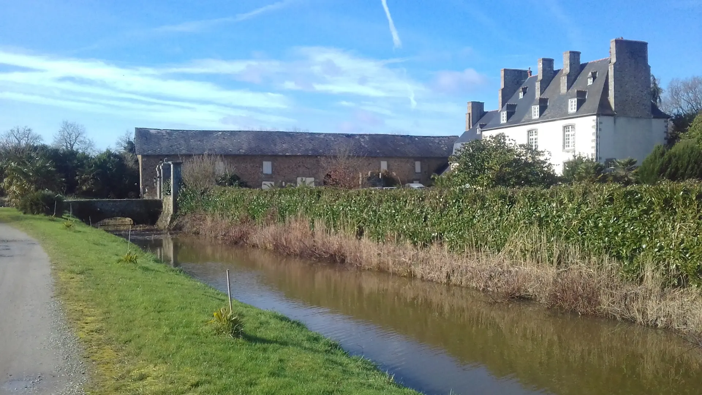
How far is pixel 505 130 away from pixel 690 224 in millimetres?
34388

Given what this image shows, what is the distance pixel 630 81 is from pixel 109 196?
36.8 metres

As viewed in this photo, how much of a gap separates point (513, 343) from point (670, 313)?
8.99 feet

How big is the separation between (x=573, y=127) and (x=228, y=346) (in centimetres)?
3434

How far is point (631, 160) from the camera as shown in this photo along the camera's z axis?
2731 cm

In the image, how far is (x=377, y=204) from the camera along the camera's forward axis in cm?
1719

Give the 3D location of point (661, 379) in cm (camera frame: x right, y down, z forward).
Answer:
(433, 253, 768)

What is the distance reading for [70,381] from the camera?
5312 millimetres

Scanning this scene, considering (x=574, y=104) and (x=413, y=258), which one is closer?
(x=413, y=258)

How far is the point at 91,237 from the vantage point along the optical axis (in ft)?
59.6

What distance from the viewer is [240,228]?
2352 centimetres

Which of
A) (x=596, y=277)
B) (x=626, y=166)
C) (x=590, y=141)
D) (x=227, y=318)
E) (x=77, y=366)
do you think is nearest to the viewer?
(x=77, y=366)

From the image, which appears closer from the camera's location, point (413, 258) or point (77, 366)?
point (77, 366)

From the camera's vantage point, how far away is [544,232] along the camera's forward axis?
1199 centimetres

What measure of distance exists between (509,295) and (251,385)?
8007mm

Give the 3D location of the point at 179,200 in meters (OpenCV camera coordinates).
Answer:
(-9.36, 0.17, 30.05)

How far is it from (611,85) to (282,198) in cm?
2369

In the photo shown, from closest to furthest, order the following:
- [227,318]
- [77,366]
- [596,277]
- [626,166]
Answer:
[77,366], [227,318], [596,277], [626,166]

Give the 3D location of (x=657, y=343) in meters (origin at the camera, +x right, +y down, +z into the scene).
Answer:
(5.01, 2.38, 8.99)

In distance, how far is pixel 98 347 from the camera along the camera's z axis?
249 inches

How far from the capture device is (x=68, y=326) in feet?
23.3

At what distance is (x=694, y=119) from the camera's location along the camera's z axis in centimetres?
3027

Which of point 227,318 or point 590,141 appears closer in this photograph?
point 227,318
